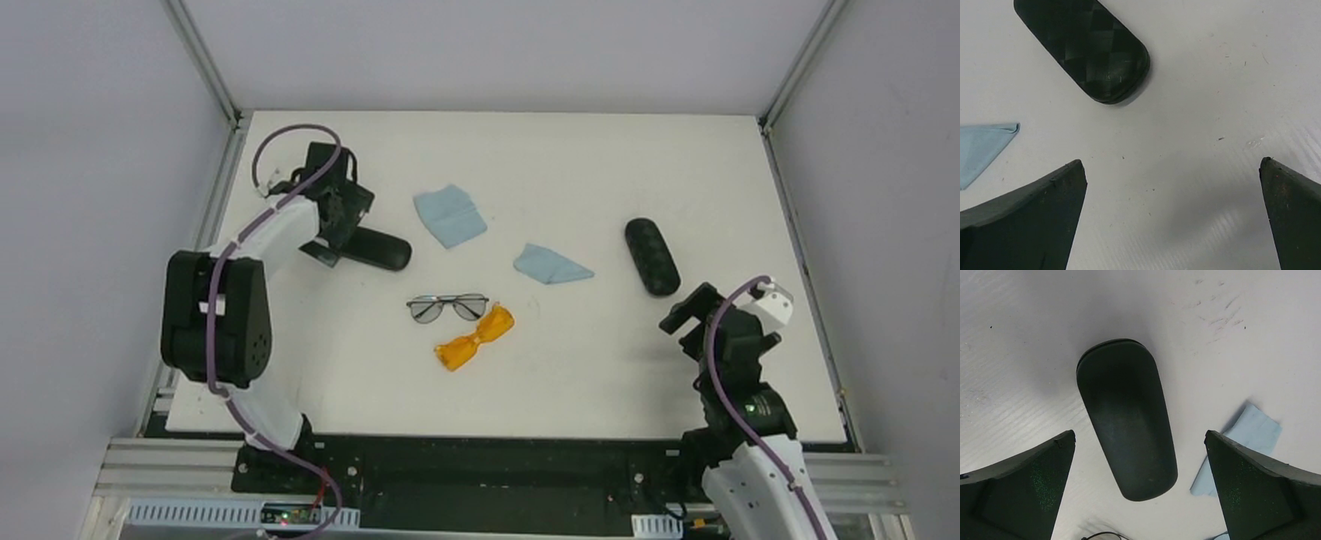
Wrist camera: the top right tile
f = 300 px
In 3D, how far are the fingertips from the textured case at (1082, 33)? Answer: The gap is 5.8 in.
